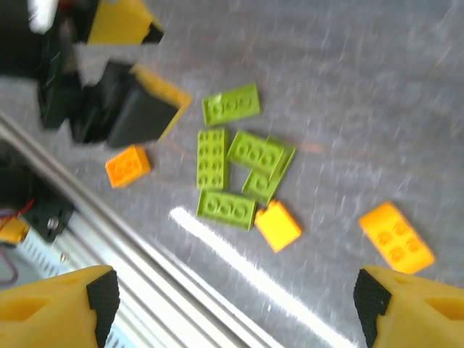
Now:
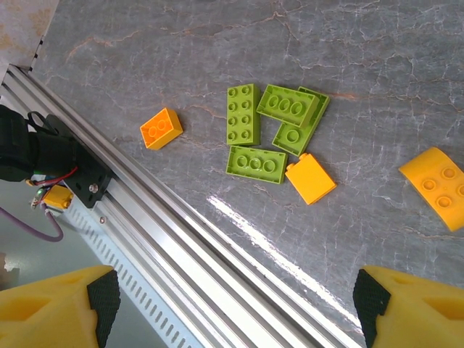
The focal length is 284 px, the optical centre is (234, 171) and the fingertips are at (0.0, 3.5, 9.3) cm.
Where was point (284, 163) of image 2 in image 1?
[253, 210]
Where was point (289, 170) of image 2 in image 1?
[258, 217]
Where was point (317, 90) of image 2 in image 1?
[284, 140]
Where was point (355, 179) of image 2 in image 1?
[319, 227]
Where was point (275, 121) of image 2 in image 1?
[244, 168]
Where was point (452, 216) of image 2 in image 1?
[403, 267]
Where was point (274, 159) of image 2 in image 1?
[244, 205]
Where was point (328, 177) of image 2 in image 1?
[294, 226]
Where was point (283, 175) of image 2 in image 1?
[253, 221]
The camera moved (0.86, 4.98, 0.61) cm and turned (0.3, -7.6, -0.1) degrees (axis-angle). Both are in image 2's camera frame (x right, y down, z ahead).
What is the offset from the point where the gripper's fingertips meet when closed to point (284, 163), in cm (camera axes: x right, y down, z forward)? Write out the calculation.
Same point in image 1: (253, 210)
Lens distortion: small
Without the rotation = (253, 210) rotated by (-0.3, 7.6, 0.1) degrees = (291, 212)
Parallax in y = 212 - 163 = 49 px
Pixels from centre = 212 - 171 = 41 px
Depth = (focal length * move down - pixels from centre * move ahead) / parallax = (284 * 4.98 - 41 * 0.61) / 49 = (1414.32 - 25.01) / 49 = 1389.31 / 49 = 28.4 cm
Right of the camera = (x - centre x) * depth / focal length = (284 - 234) * 28.4 / 284 = 5.0 cm
Down from the camera = (y - centre y) * depth / focal length = (163 - 171) * 28.4 / 284 = -0.8 cm
Offset = (right, down, depth) - fingertips = (5.0, -0.8, 28.4) - (0.0, 3.5, 9.3) = (5.0, -4.3, 19.1) cm
Between the fingers? no
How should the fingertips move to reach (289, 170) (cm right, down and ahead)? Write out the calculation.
Same point in image 1: (258, 217)
Lens distortion: small
Without the rotation = (258, 217) rotated by (-0.3, 7.6, 0.1) degrees = (297, 220)
Parallax in y = 220 - 170 = 50 px
Pixels from centre = 220 - 171 = 49 px
Depth = (focal length * move down - pixels from centre * move ahead) / parallax = (284 * 4.98 - 49 * 0.61) / 50 = (1414.32 - 29.89) / 50 = 1384.43 / 50 = 27.7 cm
Right of the camera = (x - centre x) * depth / focal length = (289 - 234) * 27.7 / 284 = 5.4 cm
Down from the camera = (y - centre y) * depth / focal length = (170 - 171) * 27.7 / 284 = -0.1 cm
Offset = (right, down, depth) - fingertips = (5.4, -0.1, 27.7) - (0.0, 3.5, 9.3) = (5.4, -3.6, 18.4) cm
Between the fingers? no
